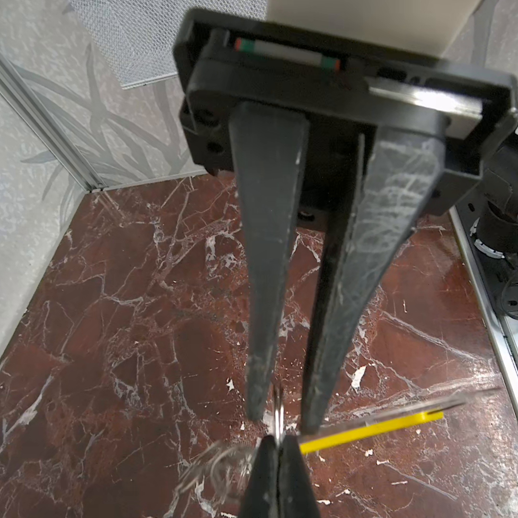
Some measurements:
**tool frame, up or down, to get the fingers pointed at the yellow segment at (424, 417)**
Down.

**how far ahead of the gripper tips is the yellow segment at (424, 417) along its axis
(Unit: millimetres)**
170 millimetres.

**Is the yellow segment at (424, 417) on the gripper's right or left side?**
Right.

